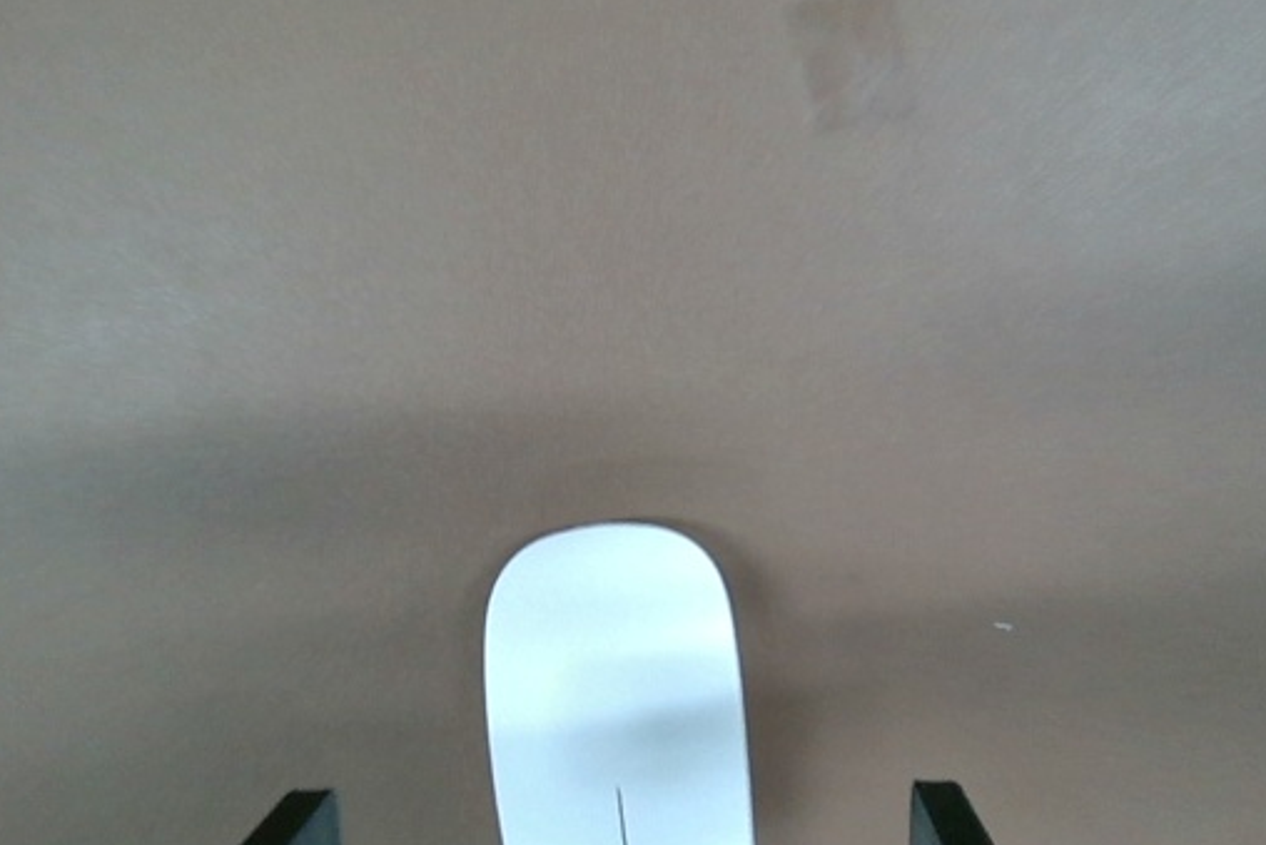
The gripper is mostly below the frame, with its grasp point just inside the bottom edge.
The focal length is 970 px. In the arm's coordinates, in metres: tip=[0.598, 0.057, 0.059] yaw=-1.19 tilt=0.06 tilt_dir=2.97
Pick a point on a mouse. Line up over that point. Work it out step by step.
Mouse: pixel (621, 756)
Going straight down, the gripper lands at: (655, 665)
Error right in the image ≈ -0.009 m
Error up in the image ≈ -0.022 m
Image right, in the arm's axes = (cos(yaw), sin(yaw)) = (cos(-1.19), sin(-1.19)) = (0.372, -0.928)
Image up, in the arm's axes = (-sin(yaw), cos(yaw)) = (0.928, 0.372)
Move = error right × image right + error up × image up = -0.009 × (0.372, -0.928) + (-0.022) × (0.928, 0.372) = (-0.024, 0.000) m
Goal = tip + move = (0.598, 0.057) + (-0.024, 0.000) = (0.574, 0.057) m
Distance to move = √((-0.024)² + 0.000²) = 0.024 m
Lined up before the move (within 0.02 m)? 0.024 ≥ 0.02, so no
